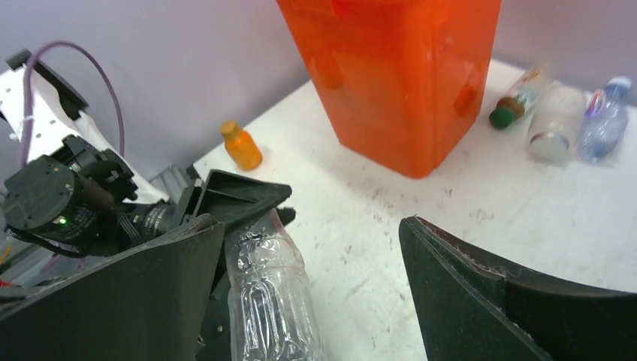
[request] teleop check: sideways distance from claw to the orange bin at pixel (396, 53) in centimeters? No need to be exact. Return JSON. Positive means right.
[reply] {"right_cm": 10}
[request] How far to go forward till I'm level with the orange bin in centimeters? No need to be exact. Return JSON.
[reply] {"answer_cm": 29}
